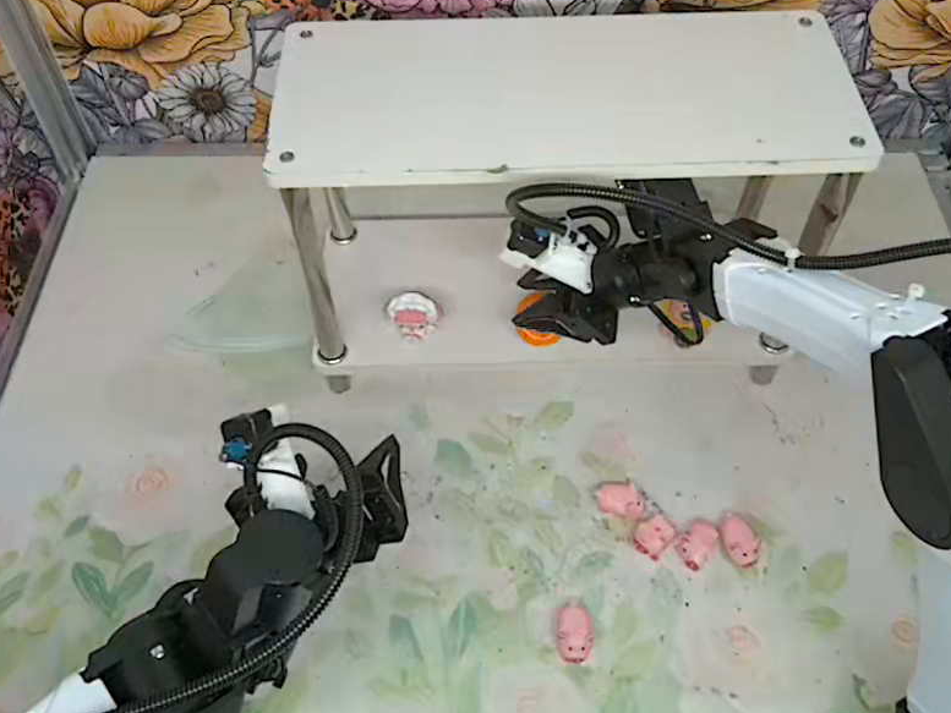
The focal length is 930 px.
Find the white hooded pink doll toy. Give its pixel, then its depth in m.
(413, 314), 0.922 m
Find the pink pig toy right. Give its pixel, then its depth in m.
(734, 533), 0.883 m
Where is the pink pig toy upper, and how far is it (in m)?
(622, 499), 0.900 m
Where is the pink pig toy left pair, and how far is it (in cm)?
(651, 536), 87.4 cm
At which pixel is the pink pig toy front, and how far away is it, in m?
(574, 630), 0.826 m
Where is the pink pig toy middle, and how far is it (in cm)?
(697, 543), 87.0 cm
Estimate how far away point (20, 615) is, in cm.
85.1
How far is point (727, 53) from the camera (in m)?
1.097
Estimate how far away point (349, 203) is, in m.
1.022
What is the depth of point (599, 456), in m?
0.956
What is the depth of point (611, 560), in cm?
88.2
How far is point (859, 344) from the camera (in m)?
0.595
